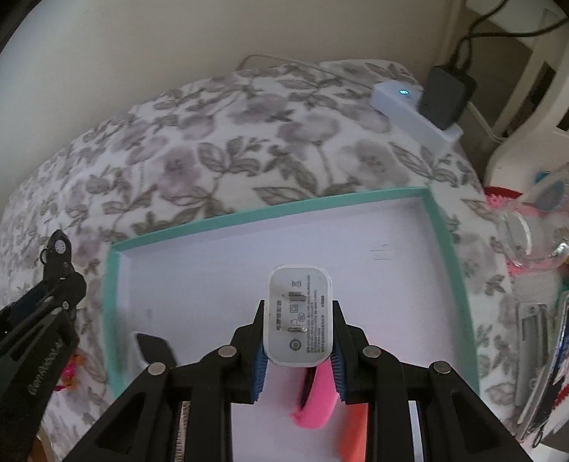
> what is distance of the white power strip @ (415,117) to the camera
Maybe 21.1 cm.
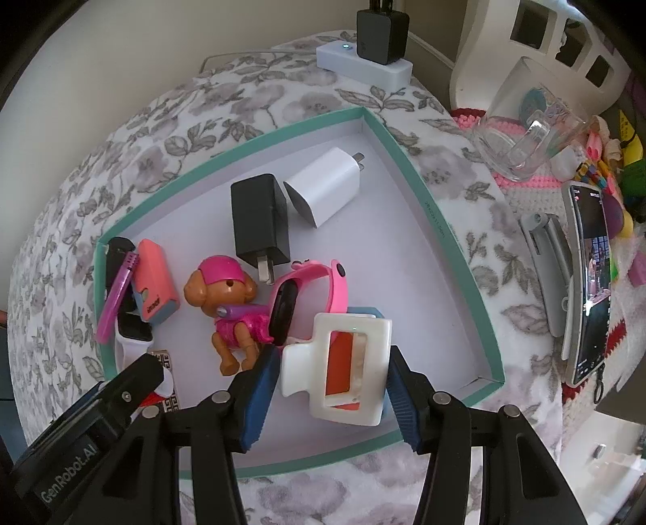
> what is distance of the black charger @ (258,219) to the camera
Maybe 14.0 cm.
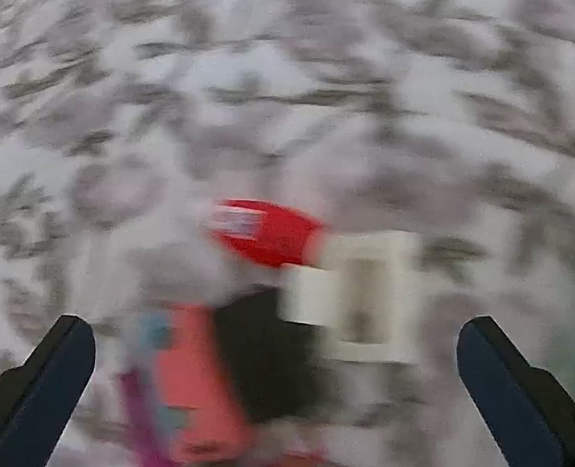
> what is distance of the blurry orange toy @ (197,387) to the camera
Maybe 18.4 cm.
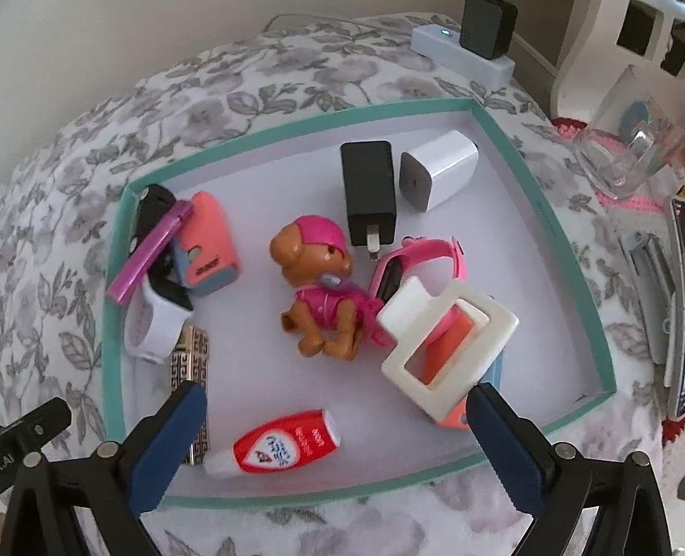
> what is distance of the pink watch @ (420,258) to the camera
Maybe 17.0 cm.
